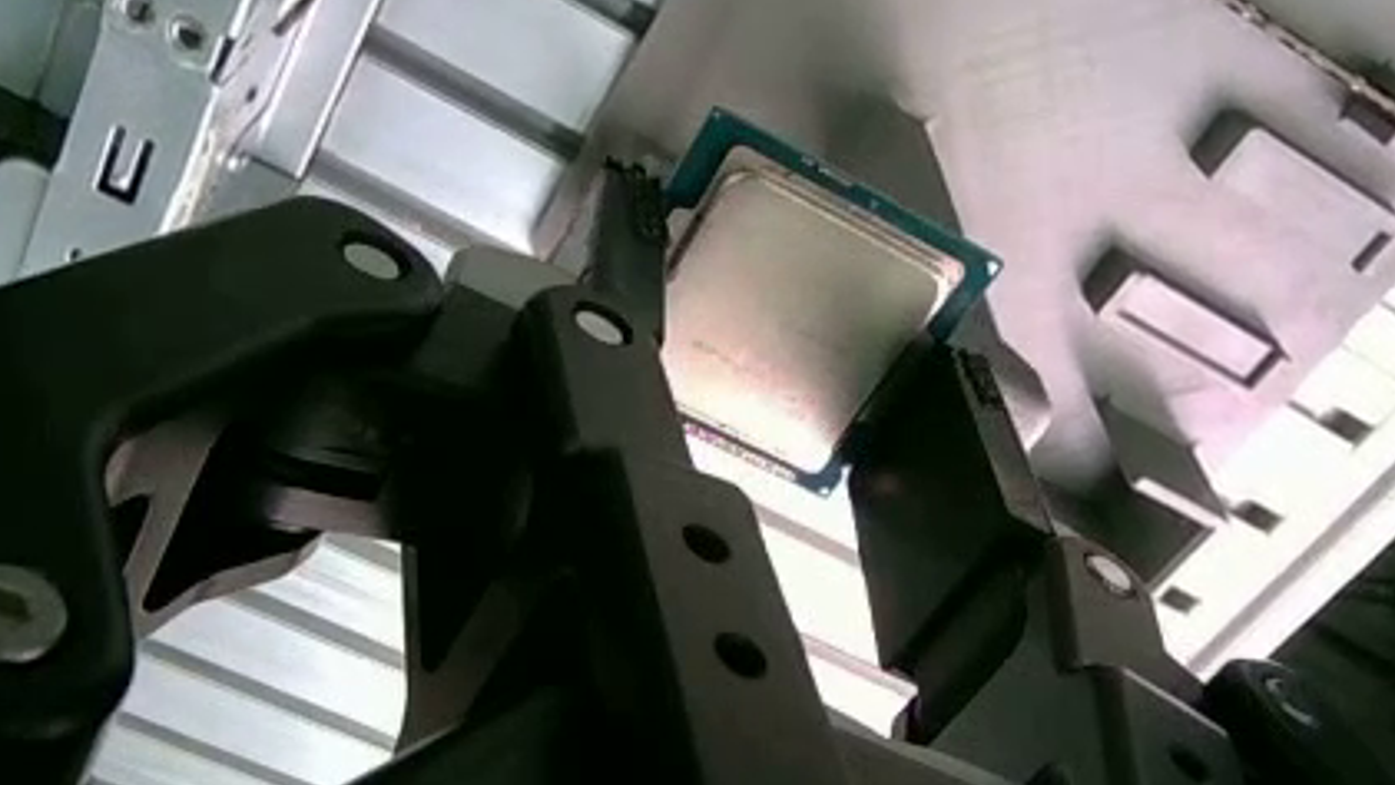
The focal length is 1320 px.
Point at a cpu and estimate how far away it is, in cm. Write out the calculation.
Location: (816, 306)
Opposite edges: (720, 436), (857, 182)
Size in pixels = sqrt((857 - 720)**2 + (436 - 182)**2) = 289 px
Actual size ~ 3.4 cm
Depth = focal length * actual size / size in pixels = 1320 * 3.4 / 289 = 15.5 cm
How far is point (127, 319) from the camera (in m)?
0.092
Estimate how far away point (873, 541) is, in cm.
15.3
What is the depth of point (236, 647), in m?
0.461
